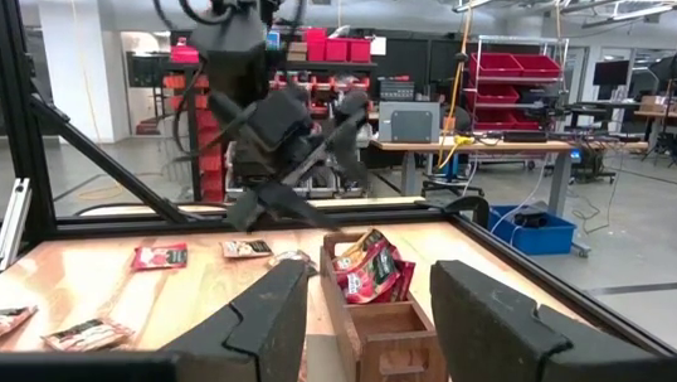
- quick q: point (428, 144) under 4 feet from the cam?
Options: No | Yes
- No
- Now find how far point (524, 4) is from point (141, 1).
Options: 14.2 feet | 29.7 feet
- 14.2 feet
- I need to know if point (529, 151) is closer than 4 feet to the camera.
Options: Yes | No
- No
- What's the distance to point (638, 69) from the camera position?
Options: 15.5 feet | 3.5 feet | 7.4 feet
- 15.5 feet
